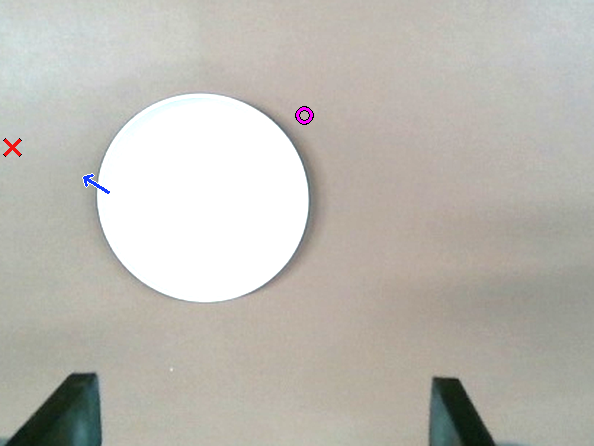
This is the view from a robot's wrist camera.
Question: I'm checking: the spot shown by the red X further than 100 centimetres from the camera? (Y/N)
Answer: N.

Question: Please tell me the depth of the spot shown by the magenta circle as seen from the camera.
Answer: 53.8 centimetres.

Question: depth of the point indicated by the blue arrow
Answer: 55.5 centimetres.

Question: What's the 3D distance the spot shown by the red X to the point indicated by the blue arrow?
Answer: 7.7 centimetres.

